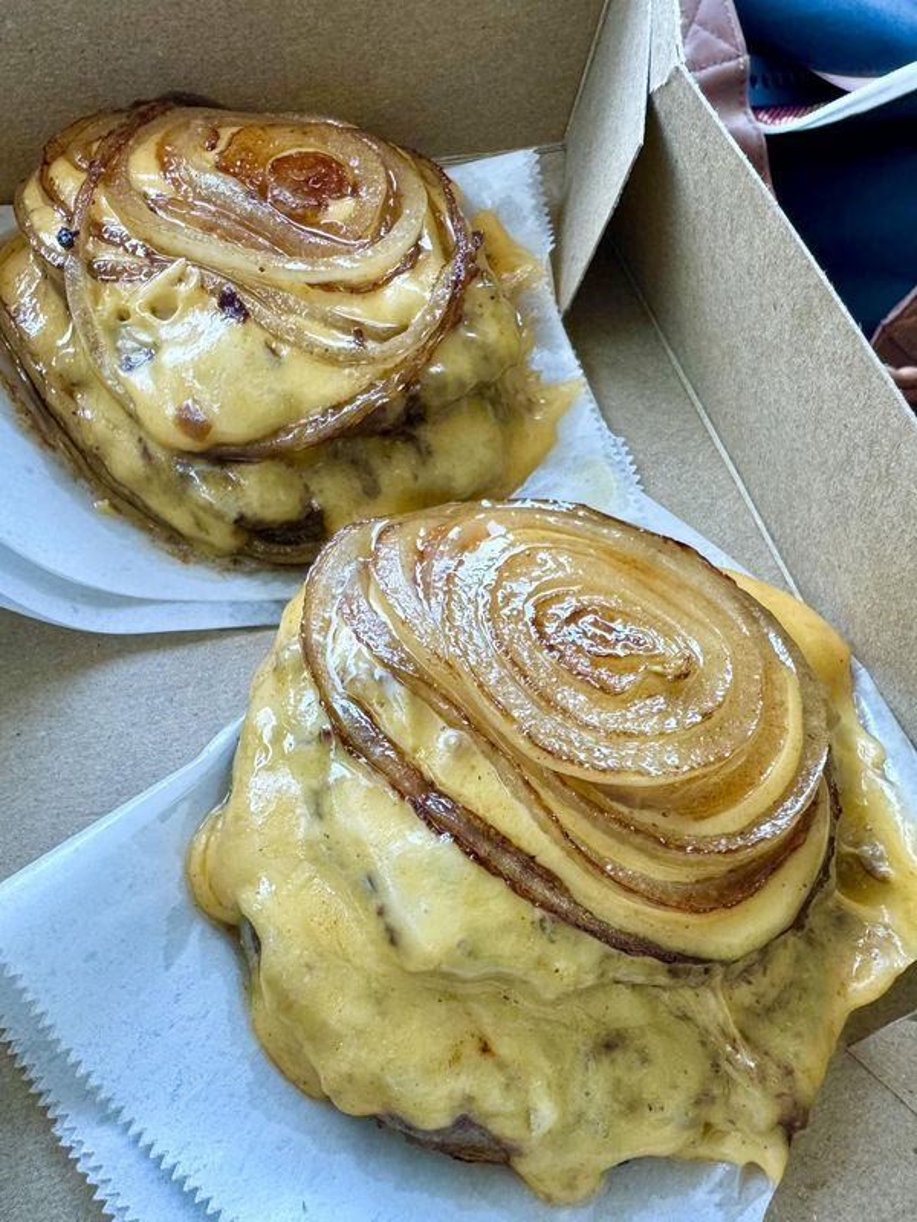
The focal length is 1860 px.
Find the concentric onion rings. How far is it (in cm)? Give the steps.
Pixel: (586, 718)
Edges: (338, 539), (815, 879)
Apparent size = √((815 - 338)² + (879 - 539)²) = 586 px
True size ≈ 9.5 cm
Distance from the camera = focal length · true size / apparent size = 1860 · 9.5 / 586 = 30.2 cm
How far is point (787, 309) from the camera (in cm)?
36.4
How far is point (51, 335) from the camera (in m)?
0.380
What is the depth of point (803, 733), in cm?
31.0
